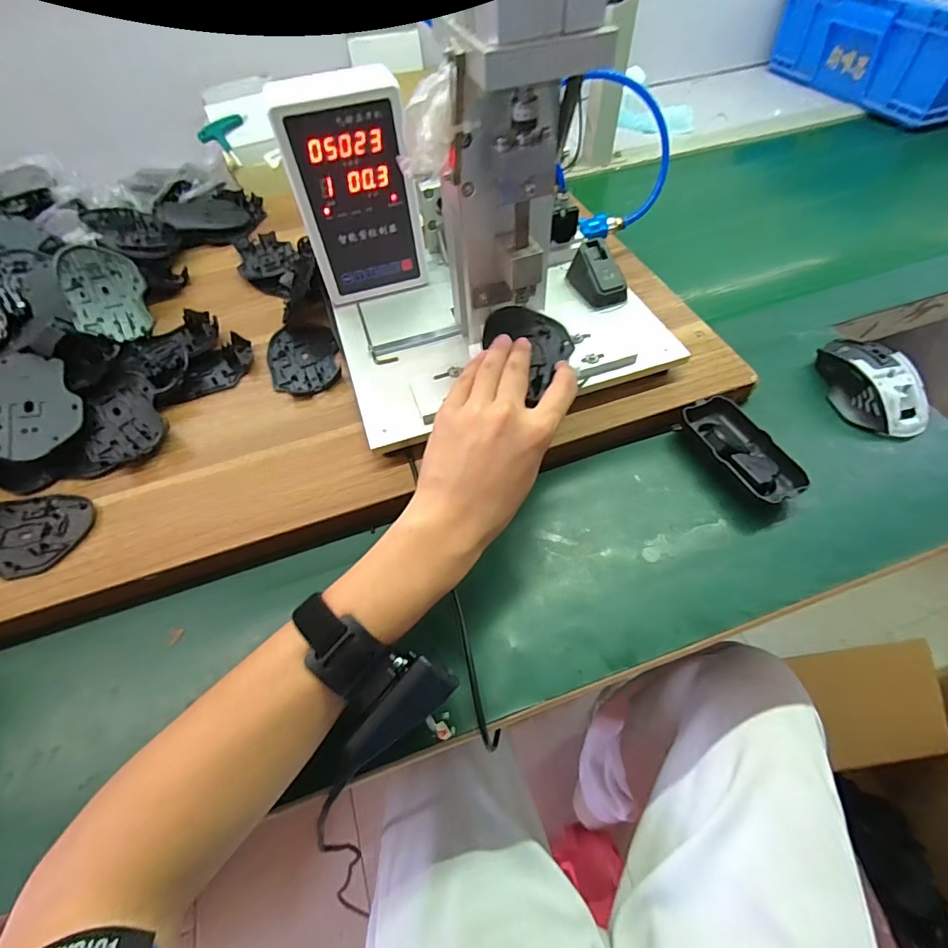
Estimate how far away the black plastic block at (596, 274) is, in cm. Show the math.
Edges: (583, 241), (617, 305)
True span ~ 7.5 cm
Apparent span = sqrt((617 - 583)**2 + (305 - 241)**2) = 72 px
Focal length ~ 470 px
Distance = focal length * true span / apparent span = 470 * 7.5 / 72 = 49.0 cm
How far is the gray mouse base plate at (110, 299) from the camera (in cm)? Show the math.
Edges: (58, 286), (147, 286)
True span ~ 9.5 cm
Apparent span = 147 - 58 = 89 px
Distance = focal length * true span / apparent span = 470 * 9.5 / 89 = 50.2 cm
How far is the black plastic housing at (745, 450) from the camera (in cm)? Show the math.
Edges: (692, 404), (794, 498)
True span ~ 12.0 cm
Apparent span = sqrt((794 - 692)**2 + (498 - 404)**2) = 139 px
Distance = focal length * true span / apparent span = 470 * 12.0 / 139 = 40.6 cm
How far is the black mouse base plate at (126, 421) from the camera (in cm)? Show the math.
Edges: (125, 370), (125, 467)
True span ~ 9.1 cm
Apparent span = 467 - 370 = 97 px
Distance = focal length * true span / apparent span = 470 * 9.1 / 97 = 44.1 cm
